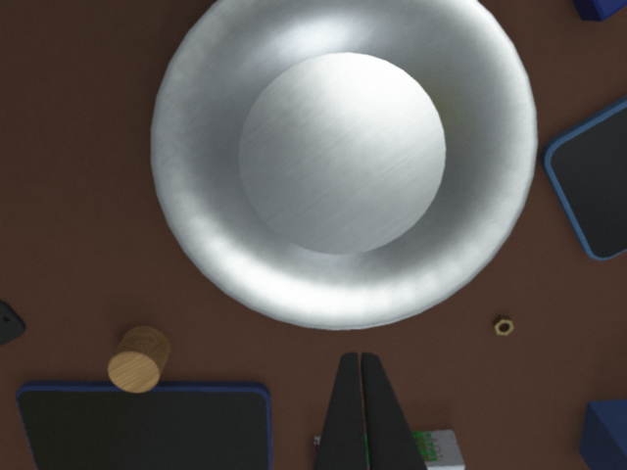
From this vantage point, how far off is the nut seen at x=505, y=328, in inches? 11.1 in
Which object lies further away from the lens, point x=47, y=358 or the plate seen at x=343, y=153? point x=47, y=358
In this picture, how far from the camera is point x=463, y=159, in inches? 9.3 in
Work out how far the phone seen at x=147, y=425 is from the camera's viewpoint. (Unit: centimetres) 30.3 cm
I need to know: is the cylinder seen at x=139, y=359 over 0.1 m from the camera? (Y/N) Y
